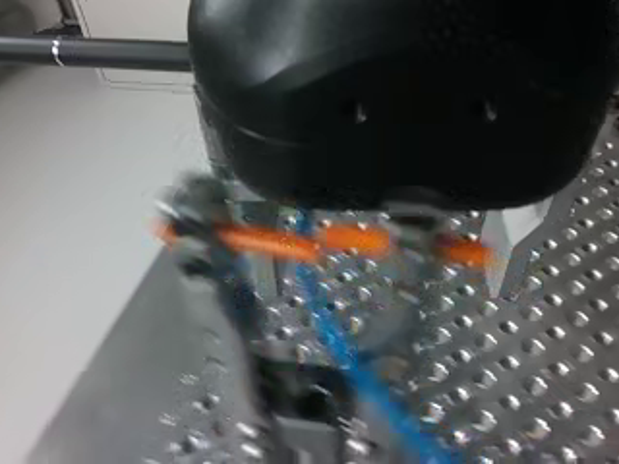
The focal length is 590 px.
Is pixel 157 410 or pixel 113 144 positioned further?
pixel 113 144

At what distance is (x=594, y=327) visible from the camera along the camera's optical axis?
252 mm

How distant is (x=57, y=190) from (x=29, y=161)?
7.20 inches

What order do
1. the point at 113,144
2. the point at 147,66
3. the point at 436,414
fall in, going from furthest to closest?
the point at 113,144 → the point at 147,66 → the point at 436,414

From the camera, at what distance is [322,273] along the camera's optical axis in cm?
28.6

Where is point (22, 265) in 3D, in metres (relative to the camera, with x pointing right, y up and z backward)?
(-0.653, -0.078, -1.381)

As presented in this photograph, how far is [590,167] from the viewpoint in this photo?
13.66 inches

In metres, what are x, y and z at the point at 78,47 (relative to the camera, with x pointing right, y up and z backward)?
(-0.232, 0.186, -0.615)

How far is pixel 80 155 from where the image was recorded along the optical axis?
1.69 meters

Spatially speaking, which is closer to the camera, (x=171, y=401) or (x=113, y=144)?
(x=171, y=401)

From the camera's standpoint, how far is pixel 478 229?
11.88 inches

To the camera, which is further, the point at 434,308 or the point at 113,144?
the point at 113,144

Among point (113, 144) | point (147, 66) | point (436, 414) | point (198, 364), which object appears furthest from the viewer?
point (113, 144)

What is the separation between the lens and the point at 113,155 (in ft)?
5.51

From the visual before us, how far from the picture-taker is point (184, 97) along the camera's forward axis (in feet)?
6.22

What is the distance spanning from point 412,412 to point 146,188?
1419 mm

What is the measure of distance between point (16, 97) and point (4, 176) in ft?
1.50

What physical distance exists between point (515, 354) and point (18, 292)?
1297 mm

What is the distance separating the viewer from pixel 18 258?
1400 millimetres

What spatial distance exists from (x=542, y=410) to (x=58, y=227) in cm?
143.0

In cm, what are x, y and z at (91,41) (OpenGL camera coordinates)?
(-21.9, 19.2, -61.6)

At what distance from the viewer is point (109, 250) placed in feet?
4.57

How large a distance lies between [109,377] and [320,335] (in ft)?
0.30
